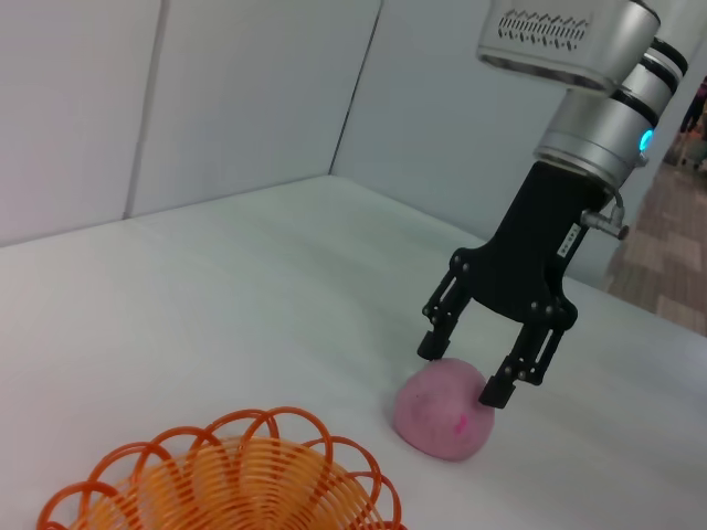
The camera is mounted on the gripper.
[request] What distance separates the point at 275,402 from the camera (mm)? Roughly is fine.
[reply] 446
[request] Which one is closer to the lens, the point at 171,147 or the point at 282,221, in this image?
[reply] point at 171,147
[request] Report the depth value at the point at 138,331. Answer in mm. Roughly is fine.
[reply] 474
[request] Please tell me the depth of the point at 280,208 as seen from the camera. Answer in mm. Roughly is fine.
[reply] 785
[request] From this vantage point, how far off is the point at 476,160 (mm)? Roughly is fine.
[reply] 896
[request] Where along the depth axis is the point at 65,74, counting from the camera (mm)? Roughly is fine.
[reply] 501
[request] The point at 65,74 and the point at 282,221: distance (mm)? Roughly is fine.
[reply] 297
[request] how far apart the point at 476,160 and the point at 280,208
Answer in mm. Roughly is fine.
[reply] 284
